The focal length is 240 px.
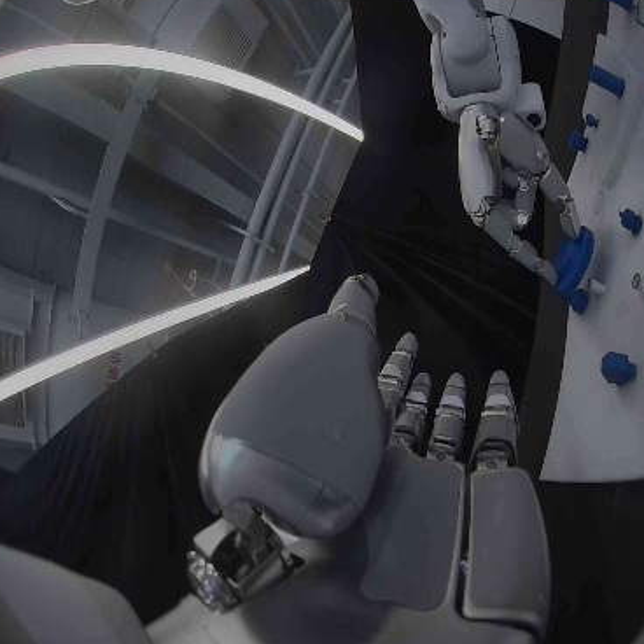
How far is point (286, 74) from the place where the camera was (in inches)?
86.10

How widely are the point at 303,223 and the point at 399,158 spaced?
1.863m

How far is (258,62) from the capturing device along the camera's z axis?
1.893 meters

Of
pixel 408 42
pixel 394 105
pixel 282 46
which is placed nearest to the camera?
pixel 408 42

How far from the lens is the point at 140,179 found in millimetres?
1707

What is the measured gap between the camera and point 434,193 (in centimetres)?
124.8

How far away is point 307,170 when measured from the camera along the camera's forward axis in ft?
9.531

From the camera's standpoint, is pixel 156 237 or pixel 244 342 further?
pixel 156 237

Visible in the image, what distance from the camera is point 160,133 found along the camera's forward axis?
64.59 inches

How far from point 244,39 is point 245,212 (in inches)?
59.17

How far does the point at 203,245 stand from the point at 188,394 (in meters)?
2.008

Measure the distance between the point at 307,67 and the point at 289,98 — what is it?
54.24 inches

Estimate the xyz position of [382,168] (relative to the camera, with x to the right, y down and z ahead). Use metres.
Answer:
(0.422, -0.868, 1.515)

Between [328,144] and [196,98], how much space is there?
1737 mm

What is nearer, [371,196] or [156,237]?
[371,196]

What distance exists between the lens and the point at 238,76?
1.189 m

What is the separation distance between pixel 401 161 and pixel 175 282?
2395mm

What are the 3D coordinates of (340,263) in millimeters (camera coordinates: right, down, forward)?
(114, -294, 1468)

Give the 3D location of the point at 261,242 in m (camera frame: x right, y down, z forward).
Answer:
(-0.714, -0.738, 2.691)

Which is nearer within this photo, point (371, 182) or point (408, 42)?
point (408, 42)

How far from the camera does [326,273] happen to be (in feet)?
4.923

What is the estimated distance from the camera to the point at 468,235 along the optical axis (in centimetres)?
109.2

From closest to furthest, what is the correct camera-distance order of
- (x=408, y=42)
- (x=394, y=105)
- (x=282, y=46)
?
(x=408, y=42), (x=394, y=105), (x=282, y=46)
